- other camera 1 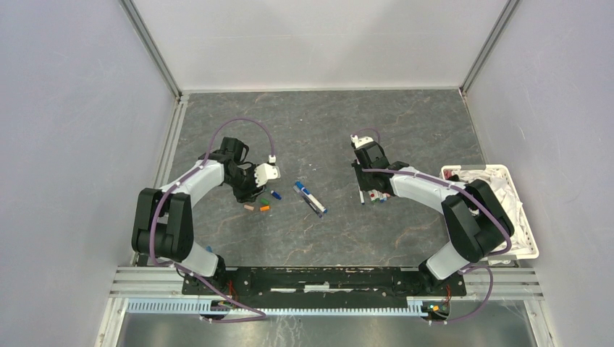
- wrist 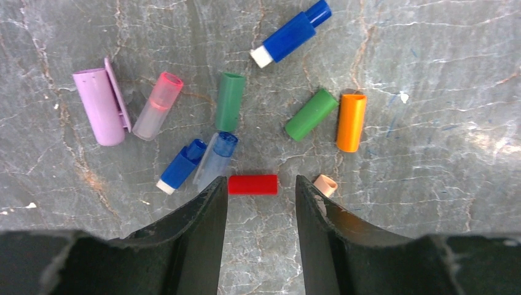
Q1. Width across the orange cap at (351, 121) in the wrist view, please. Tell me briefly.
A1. I'd put it at 0.5 inches.

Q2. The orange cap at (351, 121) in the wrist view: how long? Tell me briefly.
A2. Roughly 1.3 inches.

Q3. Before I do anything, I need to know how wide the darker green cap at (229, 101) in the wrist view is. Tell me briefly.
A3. It measures about 0.5 inches.

